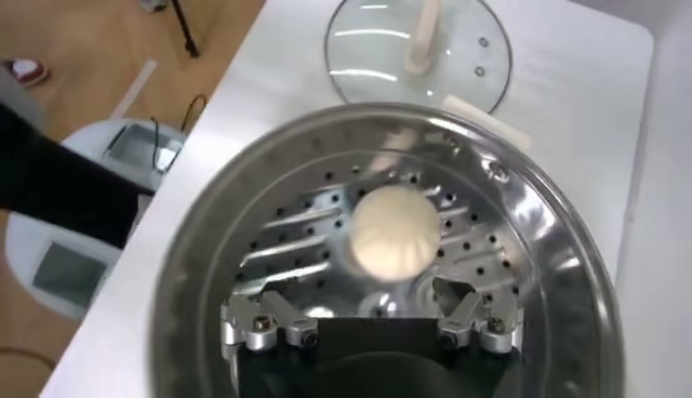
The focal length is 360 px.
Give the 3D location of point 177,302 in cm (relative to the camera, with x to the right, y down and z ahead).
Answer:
(-11.5, 6.6, 23.8)

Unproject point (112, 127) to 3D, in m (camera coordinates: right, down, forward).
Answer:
(-0.697, -0.223, 1.045)

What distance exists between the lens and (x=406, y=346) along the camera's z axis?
150mm

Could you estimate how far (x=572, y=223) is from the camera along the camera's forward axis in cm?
24.3

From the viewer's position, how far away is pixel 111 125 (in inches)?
41.14

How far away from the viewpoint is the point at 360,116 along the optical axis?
0.879 ft

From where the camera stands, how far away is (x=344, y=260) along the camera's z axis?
0.999 ft

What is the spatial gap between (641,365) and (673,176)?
0.23 meters

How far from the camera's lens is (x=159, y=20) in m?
1.44

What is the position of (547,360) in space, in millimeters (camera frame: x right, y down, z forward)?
(149, 119, 269)

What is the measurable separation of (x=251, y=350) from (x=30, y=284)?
1.12 m

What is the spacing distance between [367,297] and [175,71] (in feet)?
4.62

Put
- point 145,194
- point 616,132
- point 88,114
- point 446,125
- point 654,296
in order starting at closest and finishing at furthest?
point 446,125, point 654,296, point 616,132, point 145,194, point 88,114

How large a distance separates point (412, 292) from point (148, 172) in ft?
3.26

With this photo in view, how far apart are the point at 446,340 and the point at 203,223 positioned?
0.18 meters

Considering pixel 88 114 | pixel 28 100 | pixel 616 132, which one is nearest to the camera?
pixel 616 132

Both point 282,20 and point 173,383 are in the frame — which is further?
point 282,20

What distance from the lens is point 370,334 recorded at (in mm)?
156

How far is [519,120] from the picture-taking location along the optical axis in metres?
0.51

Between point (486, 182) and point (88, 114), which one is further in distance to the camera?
point (88, 114)

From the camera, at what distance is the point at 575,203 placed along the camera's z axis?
479mm

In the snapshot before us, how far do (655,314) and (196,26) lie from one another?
1.65m

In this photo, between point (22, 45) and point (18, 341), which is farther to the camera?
point (22, 45)
